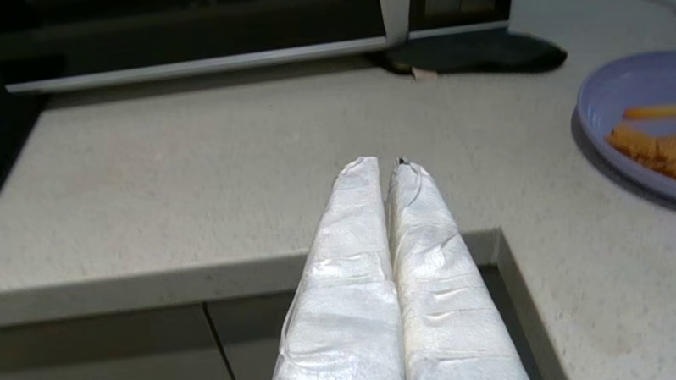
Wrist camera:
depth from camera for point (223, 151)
18.8 inches
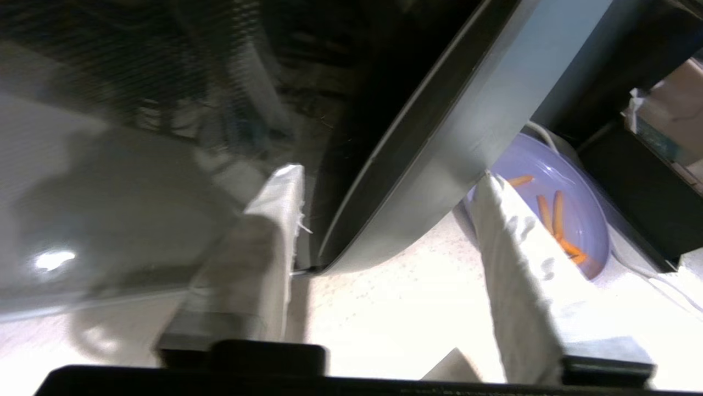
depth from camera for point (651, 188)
16.2 inches
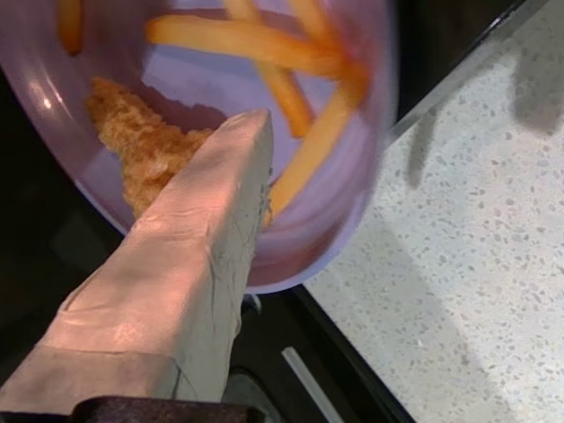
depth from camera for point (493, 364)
10.6 inches
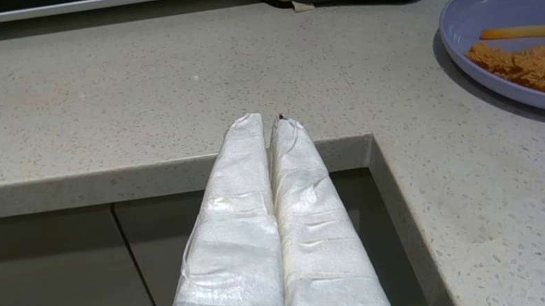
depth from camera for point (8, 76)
17.1 inches
